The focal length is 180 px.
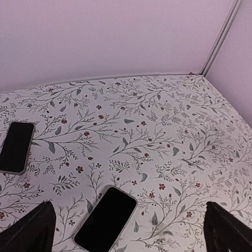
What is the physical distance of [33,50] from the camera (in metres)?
0.462

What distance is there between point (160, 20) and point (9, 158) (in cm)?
64.0

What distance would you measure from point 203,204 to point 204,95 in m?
0.487

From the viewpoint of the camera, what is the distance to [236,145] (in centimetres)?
56.0

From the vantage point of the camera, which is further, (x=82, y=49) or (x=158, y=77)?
(x=158, y=77)

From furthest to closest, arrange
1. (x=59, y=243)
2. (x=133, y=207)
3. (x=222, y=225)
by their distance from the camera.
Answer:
(x=133, y=207) → (x=59, y=243) → (x=222, y=225)

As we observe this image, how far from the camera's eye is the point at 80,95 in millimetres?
553

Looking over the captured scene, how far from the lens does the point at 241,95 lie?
713mm

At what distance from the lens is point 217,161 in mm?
494

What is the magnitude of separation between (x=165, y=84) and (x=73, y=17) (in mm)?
433

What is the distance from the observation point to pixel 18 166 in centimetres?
34.7

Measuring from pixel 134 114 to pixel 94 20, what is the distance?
0.319 metres

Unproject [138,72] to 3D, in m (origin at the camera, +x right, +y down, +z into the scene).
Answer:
(0.051, -0.222, 0.715)

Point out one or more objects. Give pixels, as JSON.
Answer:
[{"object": "clear phone case", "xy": [12, 171]}]

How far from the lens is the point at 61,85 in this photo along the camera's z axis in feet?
1.857

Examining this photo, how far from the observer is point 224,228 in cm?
6.8

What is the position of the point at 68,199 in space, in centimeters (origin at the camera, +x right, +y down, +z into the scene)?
(-12.1, 15.3, 34.2)

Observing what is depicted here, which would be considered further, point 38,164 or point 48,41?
point 48,41
